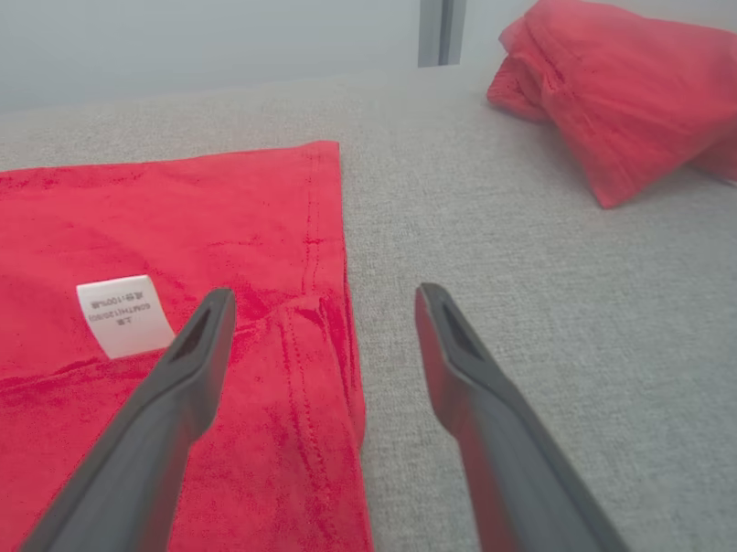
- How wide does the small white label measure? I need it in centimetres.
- about 2.5cm
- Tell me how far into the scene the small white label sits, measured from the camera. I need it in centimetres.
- about 15.0cm
